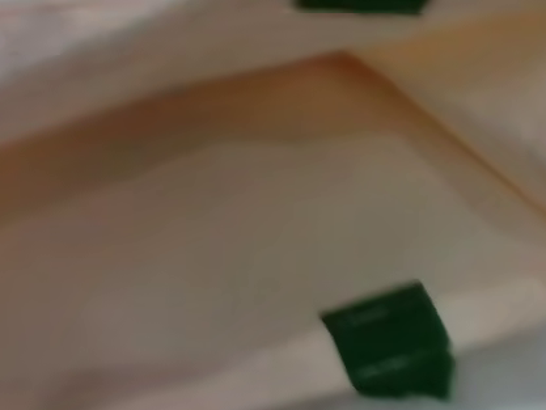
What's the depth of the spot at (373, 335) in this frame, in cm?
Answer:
Its depth is about 24.7 cm.
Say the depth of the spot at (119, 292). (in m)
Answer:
0.275 m.
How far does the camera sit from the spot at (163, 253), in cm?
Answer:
Roughly 28.8 cm.
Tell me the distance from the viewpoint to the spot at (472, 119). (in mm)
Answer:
279 mm.
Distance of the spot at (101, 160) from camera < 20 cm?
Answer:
No
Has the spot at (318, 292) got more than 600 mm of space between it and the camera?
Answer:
No
